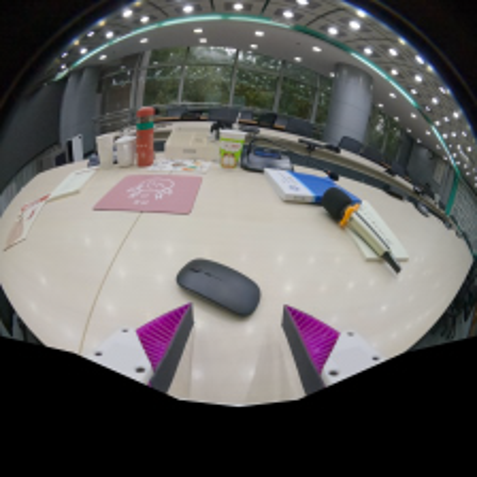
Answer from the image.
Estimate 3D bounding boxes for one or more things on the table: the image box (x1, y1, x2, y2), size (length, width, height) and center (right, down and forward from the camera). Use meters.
1. black computer mouse: [177, 260, 260, 315], [0.103, 0.049, 0.024], [-0.025, 0.063, 0.231] m

